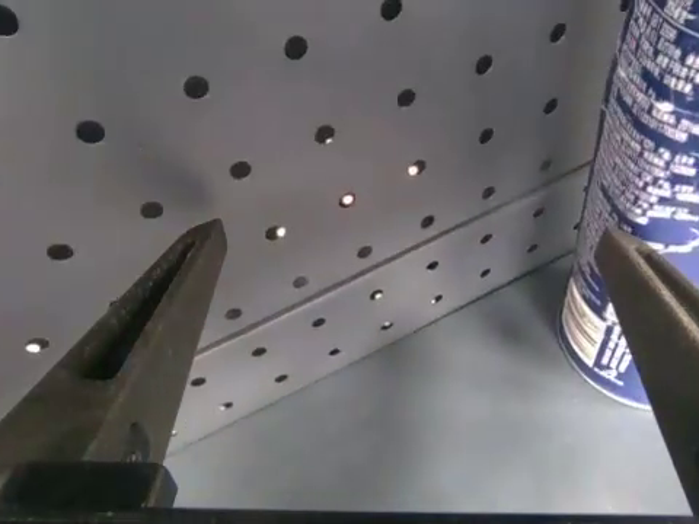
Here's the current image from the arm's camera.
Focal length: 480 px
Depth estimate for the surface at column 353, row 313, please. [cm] Approximately 18.8 cm.
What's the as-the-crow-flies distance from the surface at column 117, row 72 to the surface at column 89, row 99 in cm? Approximately 0.8 cm.
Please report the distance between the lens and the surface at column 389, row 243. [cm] Approximately 17.0 cm.
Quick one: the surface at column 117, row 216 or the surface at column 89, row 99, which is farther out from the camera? The surface at column 117, row 216.
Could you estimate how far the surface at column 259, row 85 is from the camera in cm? Approximately 11.4 cm.
